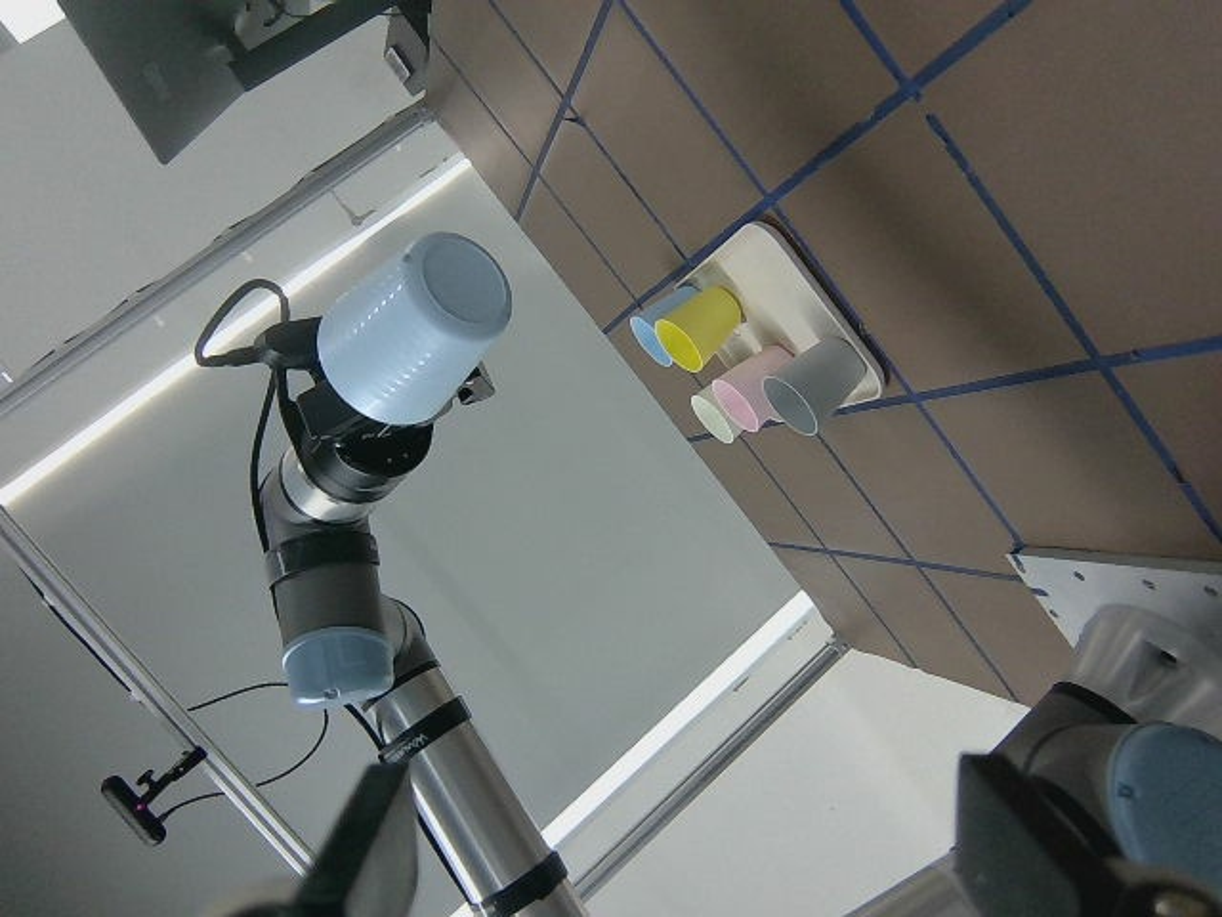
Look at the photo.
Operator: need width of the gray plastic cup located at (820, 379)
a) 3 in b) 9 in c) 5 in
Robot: a
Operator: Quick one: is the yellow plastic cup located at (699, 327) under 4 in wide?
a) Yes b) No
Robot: a
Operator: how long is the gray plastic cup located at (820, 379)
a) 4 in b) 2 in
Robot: a
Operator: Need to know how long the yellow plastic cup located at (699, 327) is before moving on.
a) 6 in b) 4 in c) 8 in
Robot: b
